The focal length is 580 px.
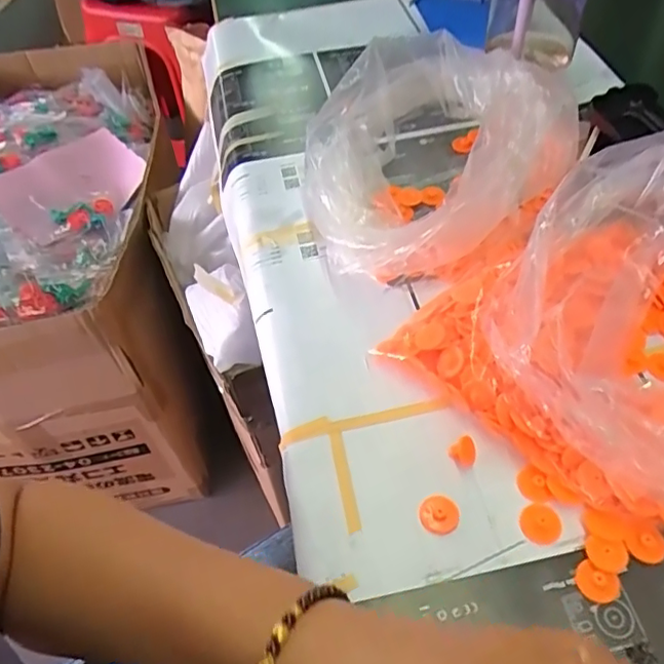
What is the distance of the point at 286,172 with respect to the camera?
534 mm

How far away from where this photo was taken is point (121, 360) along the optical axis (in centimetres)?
77.3

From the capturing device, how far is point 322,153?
465mm

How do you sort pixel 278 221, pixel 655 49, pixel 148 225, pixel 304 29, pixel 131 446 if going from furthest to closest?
pixel 655 49, pixel 131 446, pixel 148 225, pixel 304 29, pixel 278 221

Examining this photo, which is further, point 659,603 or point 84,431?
point 84,431

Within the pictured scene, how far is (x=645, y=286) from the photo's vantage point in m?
0.386

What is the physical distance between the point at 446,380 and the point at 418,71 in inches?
11.42

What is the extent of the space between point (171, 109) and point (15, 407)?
3.756ft

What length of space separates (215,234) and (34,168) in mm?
342

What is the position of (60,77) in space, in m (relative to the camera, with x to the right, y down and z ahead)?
(-0.584, -0.547, 1.250)

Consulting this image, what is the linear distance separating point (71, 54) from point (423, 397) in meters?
1.135

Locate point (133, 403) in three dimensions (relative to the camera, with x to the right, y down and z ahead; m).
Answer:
(-0.283, 0.103, 0.833)

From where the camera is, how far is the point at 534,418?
0.346 m

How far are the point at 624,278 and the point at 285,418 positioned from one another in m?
0.245

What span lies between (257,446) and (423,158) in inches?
15.94

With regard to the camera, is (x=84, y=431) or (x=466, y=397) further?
(x=84, y=431)

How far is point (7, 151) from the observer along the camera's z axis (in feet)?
3.211

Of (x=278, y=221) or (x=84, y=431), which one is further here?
(x=84, y=431)

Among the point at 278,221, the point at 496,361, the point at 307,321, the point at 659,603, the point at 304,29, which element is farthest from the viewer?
the point at 304,29

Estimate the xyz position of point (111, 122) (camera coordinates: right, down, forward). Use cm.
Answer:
(-40.0, -38.0, 105.6)

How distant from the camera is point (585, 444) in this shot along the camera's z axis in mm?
320

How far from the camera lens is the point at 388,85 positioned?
1.621 ft

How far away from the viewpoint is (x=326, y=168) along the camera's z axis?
0.470 metres
